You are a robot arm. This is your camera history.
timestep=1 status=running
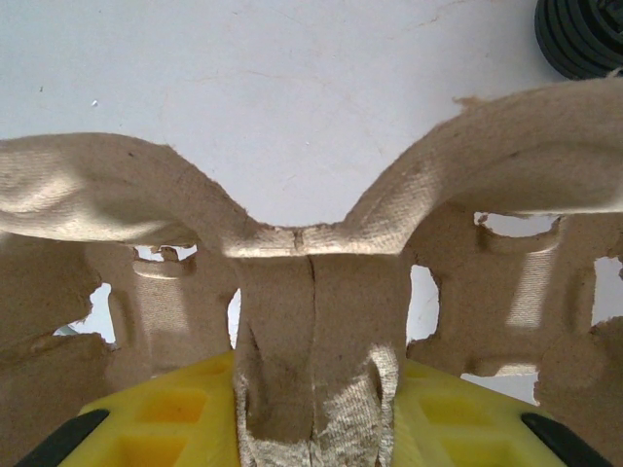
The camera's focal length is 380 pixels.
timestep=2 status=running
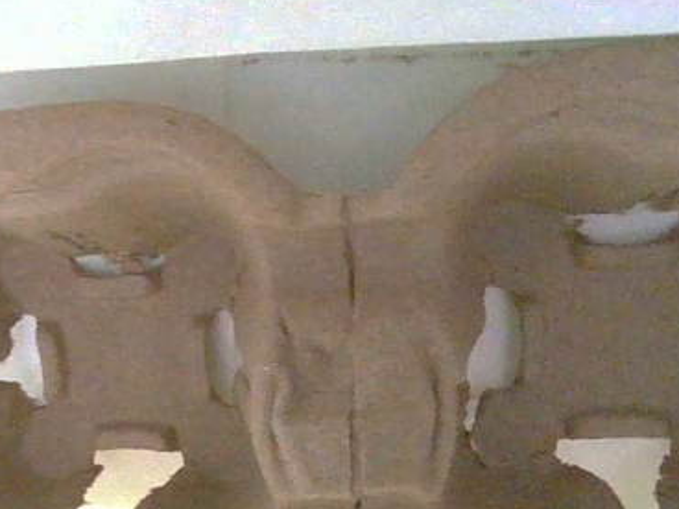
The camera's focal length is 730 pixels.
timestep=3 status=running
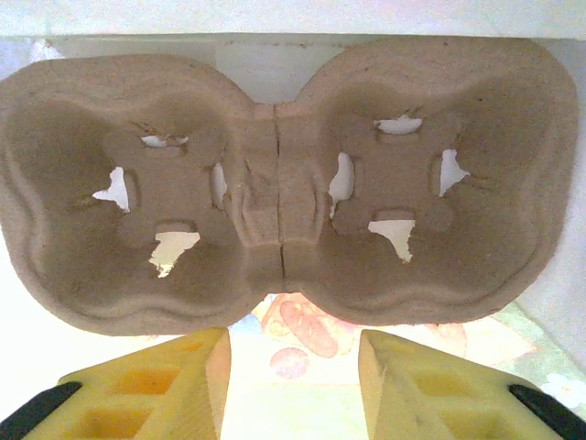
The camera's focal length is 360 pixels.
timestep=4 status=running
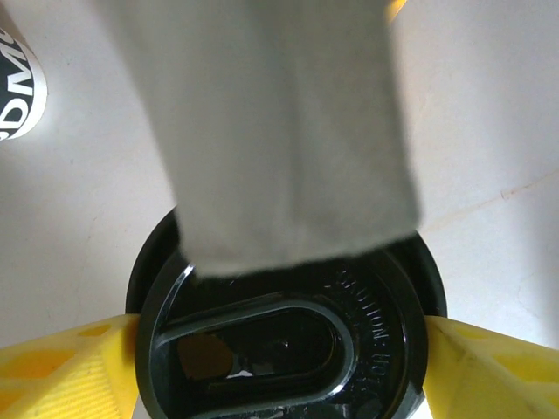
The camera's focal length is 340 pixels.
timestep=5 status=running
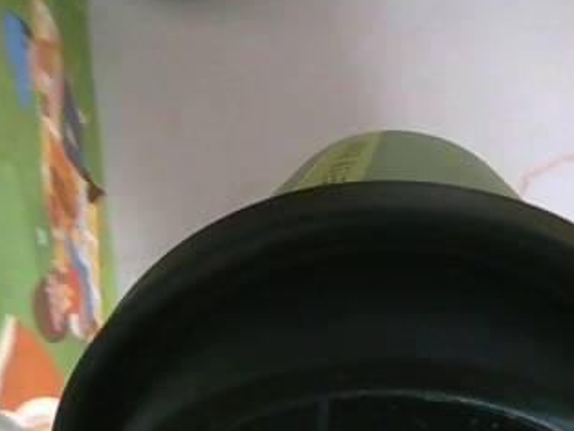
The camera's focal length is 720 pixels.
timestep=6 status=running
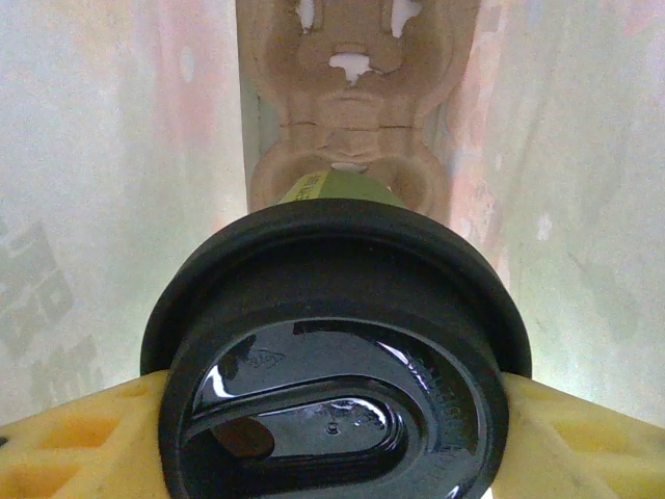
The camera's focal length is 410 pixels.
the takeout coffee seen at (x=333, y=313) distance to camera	6.9 cm
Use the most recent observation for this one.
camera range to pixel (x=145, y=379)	8.5 cm
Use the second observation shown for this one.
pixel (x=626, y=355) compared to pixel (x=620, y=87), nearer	Pixel (x=620, y=87)
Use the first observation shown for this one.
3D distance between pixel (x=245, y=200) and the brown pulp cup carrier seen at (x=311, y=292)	22.6 cm
